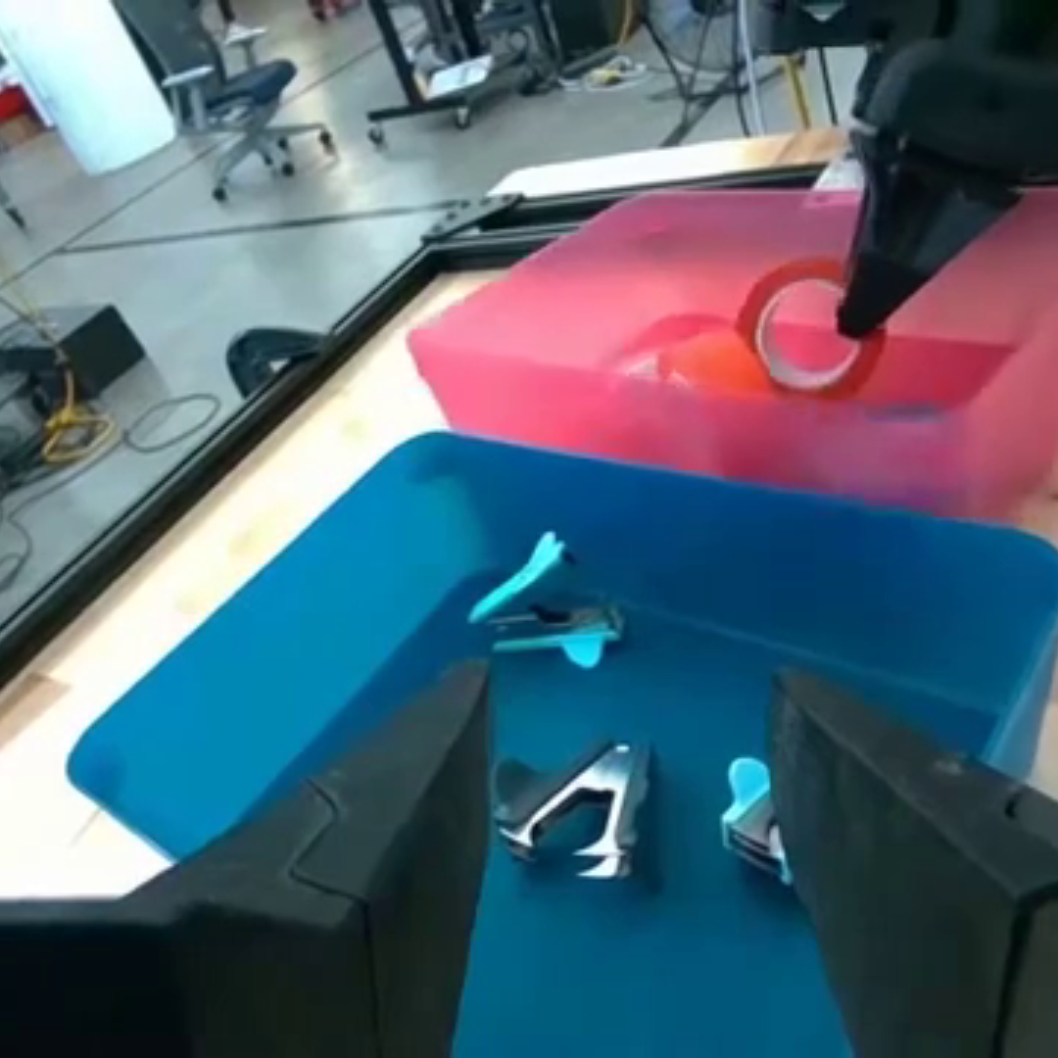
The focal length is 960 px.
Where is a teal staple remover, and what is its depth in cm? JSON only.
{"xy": [539, 621], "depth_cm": 37.1}
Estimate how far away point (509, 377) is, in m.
0.396
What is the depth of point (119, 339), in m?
3.665
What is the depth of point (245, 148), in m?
5.126
